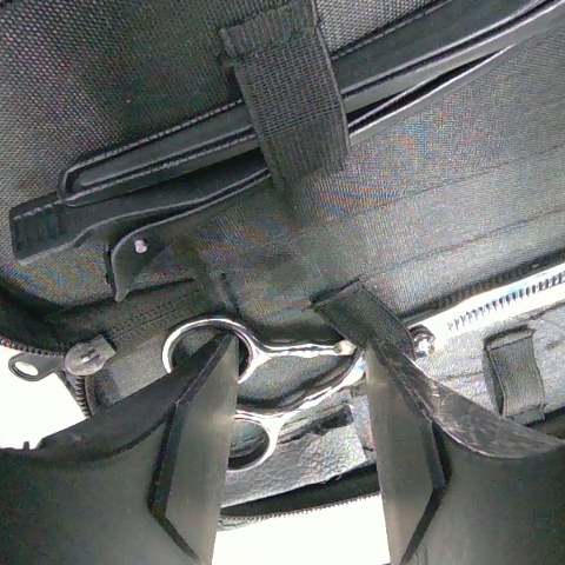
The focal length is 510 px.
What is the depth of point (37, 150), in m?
0.108
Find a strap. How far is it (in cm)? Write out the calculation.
Location: (274, 44)
Opposite edges: (248, 107), (334, 79)
Size in pixels = sqrt((334 - 248)**2 + (107 - 79)**2) = 90 px
Actual size ~ 1.9 cm
Distance = focal length * actual size / size in pixels = 510 * 1.9 / 90 = 10.8 cm
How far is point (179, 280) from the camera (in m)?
0.135
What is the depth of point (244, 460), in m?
0.171
